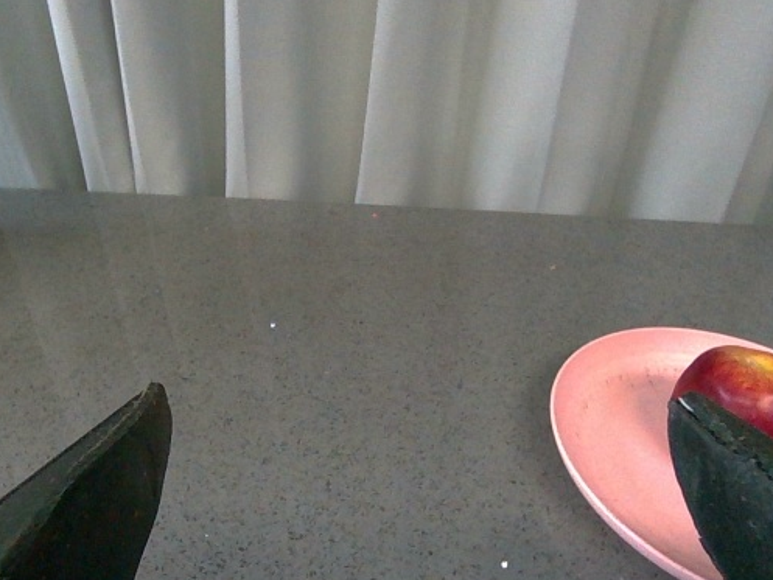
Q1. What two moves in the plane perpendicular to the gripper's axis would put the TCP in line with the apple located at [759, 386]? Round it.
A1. 0.22 m right, 0.16 m down

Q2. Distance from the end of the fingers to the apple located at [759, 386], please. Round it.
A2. 0.34 m

